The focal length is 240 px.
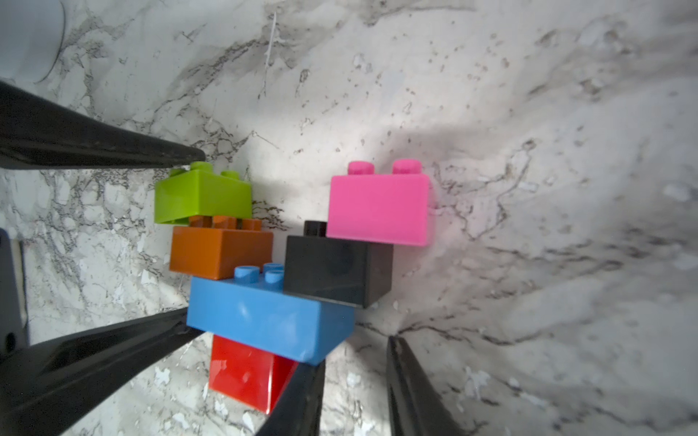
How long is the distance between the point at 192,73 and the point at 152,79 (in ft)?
0.152

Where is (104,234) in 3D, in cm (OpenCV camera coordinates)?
(-19.4, 1.3, 19.2)

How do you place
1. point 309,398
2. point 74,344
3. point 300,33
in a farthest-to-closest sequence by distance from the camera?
point 300,33
point 74,344
point 309,398

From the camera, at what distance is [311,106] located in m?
0.125

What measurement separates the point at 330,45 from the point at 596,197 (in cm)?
12.5

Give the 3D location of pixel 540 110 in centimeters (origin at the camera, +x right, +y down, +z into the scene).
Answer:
(6.7, -3.5, 8.6)

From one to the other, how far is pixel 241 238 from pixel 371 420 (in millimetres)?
90

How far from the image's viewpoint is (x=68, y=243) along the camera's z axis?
21.3cm

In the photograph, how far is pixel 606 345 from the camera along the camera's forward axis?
0.246 feet

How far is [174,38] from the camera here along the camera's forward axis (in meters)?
0.176

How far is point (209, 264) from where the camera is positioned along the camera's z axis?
100 millimetres

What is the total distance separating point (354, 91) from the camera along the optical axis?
0.116m

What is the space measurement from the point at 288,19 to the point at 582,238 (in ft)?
0.539

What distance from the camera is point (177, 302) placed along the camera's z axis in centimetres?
15.2

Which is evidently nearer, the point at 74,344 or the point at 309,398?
the point at 309,398

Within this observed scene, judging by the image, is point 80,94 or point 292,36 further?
point 80,94

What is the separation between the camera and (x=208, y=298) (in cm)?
9.8

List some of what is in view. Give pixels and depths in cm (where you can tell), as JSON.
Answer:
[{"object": "orange brick", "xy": [215, 249], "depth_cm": 10.0}, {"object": "red brick", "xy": [245, 373], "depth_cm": 9.5}, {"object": "black brick", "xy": [332, 268]}, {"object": "green brick", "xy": [200, 196], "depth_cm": 10.7}, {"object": "pink brick", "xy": [377, 204]}, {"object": "blue bar", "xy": [264, 321], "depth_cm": 8.5}]
